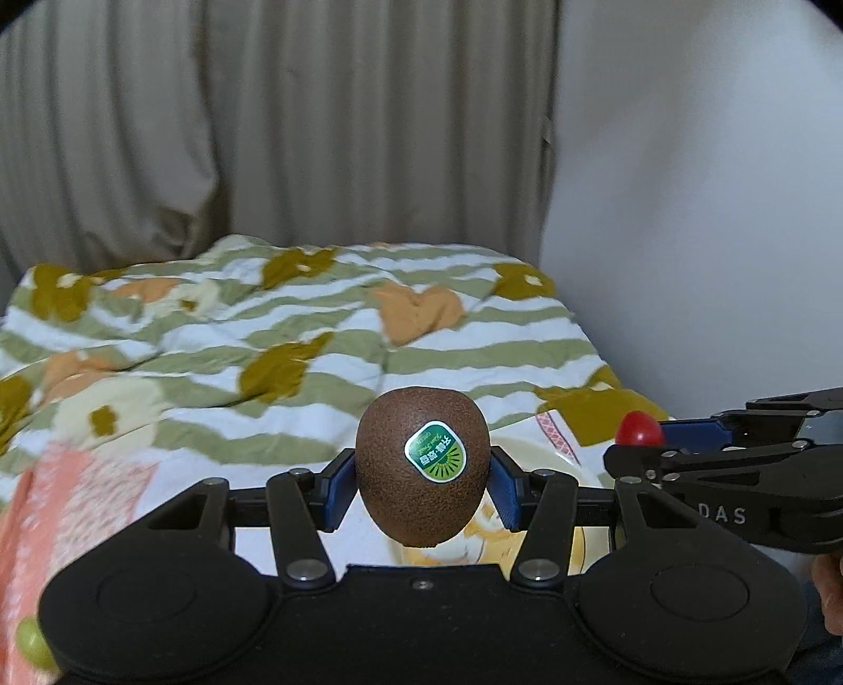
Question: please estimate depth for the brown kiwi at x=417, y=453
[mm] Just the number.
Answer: 127

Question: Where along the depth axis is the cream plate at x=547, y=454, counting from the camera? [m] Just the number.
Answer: 0.361

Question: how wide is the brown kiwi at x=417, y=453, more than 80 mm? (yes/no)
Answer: No

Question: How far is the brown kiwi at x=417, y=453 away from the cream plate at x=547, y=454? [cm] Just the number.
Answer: 26.9

